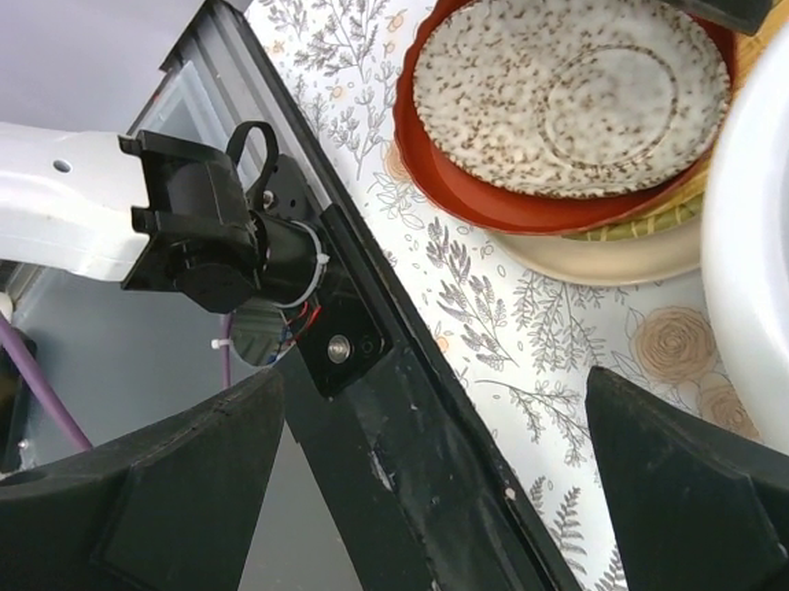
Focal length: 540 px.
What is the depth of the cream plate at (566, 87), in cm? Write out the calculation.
Real size ≈ 16.6 cm
Edge pixels: (415, 88), (729, 88)
Apparent size = 729 − 415 = 314 px
Depth = focal length × real size ÷ apparent size = 540 × 16.6 ÷ 314 = 28.5 cm
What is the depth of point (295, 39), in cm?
45.5
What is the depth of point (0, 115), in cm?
51.4
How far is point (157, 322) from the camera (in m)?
0.517
